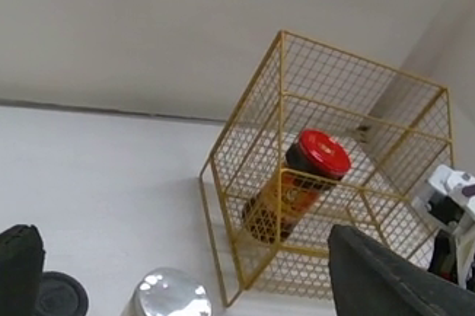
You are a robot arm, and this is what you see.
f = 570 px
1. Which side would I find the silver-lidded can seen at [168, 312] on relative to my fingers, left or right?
Left.
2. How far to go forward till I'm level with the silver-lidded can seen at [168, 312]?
About 9.7 centimeters.
